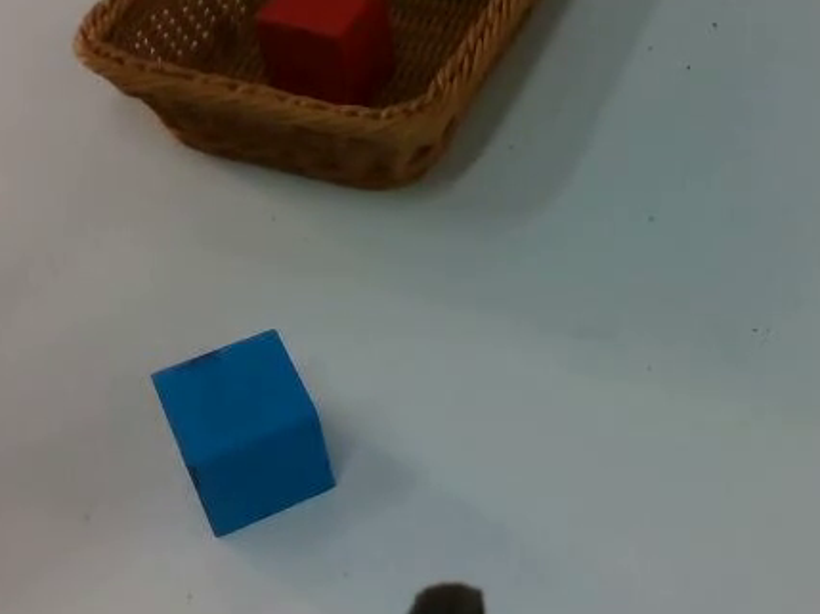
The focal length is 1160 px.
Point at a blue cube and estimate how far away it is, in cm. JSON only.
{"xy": [237, 404], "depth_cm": 43.4}
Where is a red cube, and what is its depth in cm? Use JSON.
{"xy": [322, 27], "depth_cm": 56.9}
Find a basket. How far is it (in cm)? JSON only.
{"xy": [169, 35], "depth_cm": 61.0}
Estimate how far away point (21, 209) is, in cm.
57.9
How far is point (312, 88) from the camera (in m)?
0.599
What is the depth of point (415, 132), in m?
0.531
